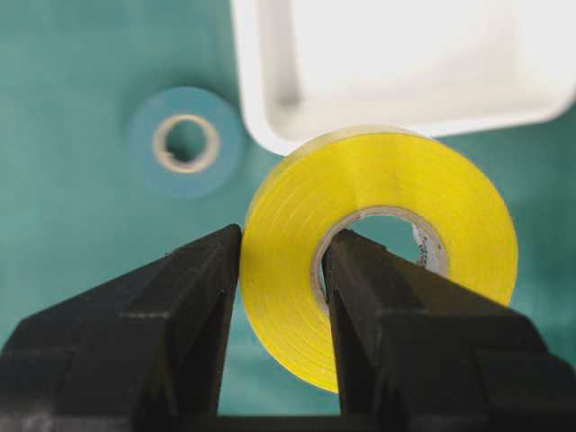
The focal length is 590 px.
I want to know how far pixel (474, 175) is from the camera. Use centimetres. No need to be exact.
14
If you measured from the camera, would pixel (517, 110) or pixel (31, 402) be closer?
pixel (31, 402)
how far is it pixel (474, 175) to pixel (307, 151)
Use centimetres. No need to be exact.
4
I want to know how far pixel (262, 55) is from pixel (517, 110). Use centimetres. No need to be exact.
17
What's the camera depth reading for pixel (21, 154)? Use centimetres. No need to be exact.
36
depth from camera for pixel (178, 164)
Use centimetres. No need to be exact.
38
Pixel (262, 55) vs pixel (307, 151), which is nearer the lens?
pixel (307, 151)
